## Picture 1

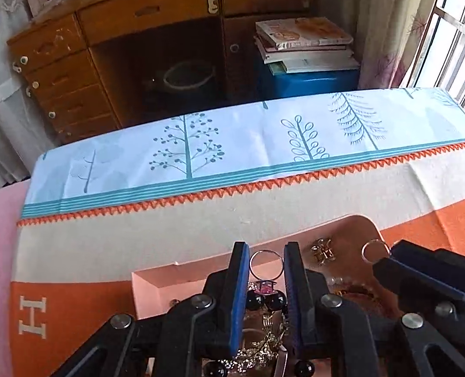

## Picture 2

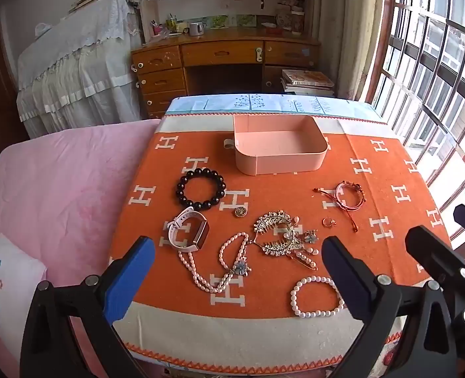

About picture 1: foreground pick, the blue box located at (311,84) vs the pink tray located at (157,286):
The pink tray
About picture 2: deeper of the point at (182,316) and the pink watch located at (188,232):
The pink watch located at (188,232)
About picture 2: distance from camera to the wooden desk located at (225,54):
101.1 centimeters
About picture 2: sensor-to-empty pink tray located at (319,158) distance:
34.5 centimeters
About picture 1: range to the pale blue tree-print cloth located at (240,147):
29.0 centimeters
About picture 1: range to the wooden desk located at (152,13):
72.9 centimeters
